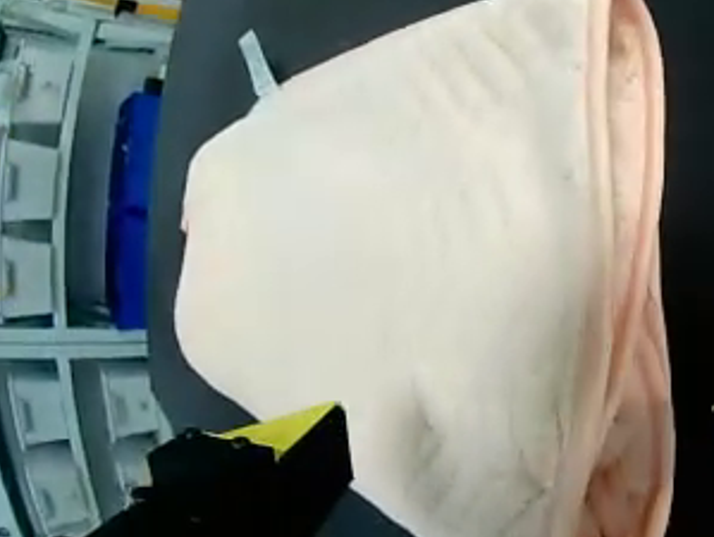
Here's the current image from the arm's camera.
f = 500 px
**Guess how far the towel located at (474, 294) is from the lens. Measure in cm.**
Depth: 13.7 cm.

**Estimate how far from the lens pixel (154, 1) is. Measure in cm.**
Looks like 173.3 cm.

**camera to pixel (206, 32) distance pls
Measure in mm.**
The depth is 553 mm.

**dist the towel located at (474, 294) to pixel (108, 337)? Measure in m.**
approx 1.943 m

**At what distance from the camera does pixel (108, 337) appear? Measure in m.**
1.771 m.

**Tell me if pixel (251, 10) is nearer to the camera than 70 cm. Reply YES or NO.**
YES

